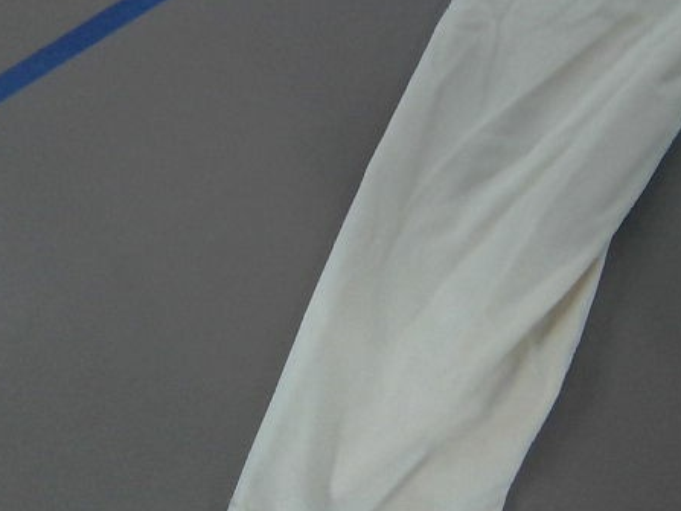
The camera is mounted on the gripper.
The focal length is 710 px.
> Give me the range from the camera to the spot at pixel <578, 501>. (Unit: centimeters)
about 22.6 centimeters
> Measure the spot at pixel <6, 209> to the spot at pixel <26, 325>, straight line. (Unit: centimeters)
about 4.3 centimeters
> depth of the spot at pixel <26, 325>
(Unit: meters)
about 0.250 meters
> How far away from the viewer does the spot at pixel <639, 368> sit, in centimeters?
about 23.0 centimeters
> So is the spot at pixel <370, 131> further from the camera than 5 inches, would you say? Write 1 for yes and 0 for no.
1
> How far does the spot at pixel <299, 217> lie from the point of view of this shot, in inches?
about 9.7 inches
